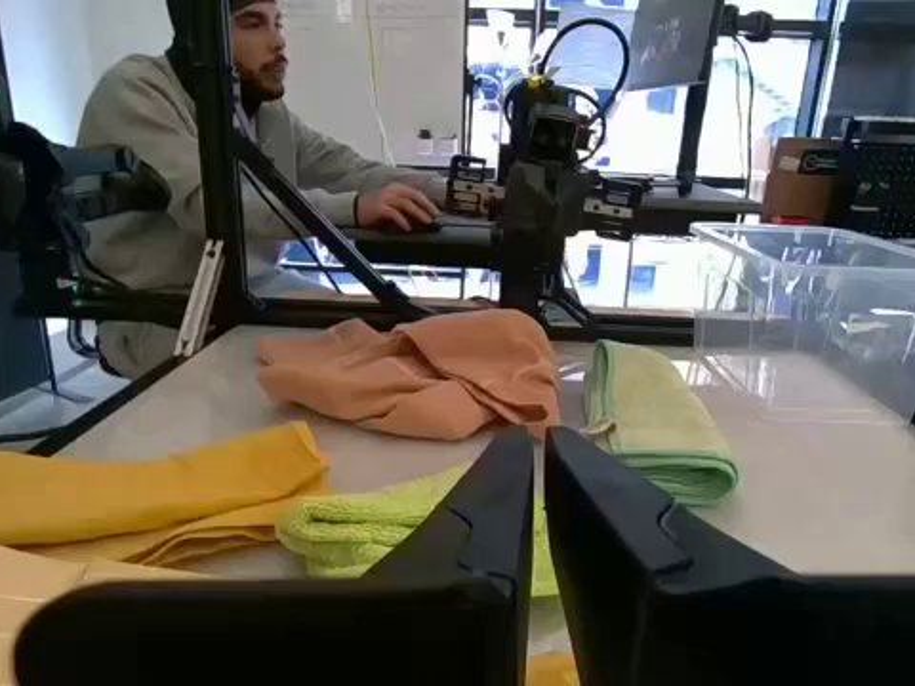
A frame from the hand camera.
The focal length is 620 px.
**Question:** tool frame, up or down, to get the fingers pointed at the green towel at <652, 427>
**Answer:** down

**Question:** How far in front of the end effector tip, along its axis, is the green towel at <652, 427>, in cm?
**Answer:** 32 cm

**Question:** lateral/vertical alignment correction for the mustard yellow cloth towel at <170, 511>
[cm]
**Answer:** 19 cm to the left, 16 cm down

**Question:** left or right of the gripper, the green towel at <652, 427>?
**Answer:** right

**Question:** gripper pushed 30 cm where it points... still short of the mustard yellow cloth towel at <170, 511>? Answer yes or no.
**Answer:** no

